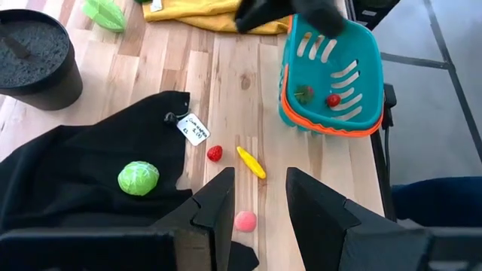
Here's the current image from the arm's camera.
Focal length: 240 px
Q1. Measure how far the pink ball seen at [245, 219] and the red berry seen at [334, 100] are from each other. (Unit: cm) Leave out the unit.
A1. 27.9

Q2. Ignore everything else; how wide is the lime-green ball seen at [138, 178], in cm? Leave out the unit.
A2. 4.8

Q3. What's the minimum gripper opening that fits around the white tag seen at [191, 127], in cm? Leave out the unit.
A3. 3.6

Q4. So how far is the white tag seen at [191, 127] from the black cloth seen at [61, 192], in cm? Leave out the unit.
A4. 19.9

Q5. The white tag seen at [191, 127] is how far from the camera, in cm? Leave out the unit.
A5. 41.1

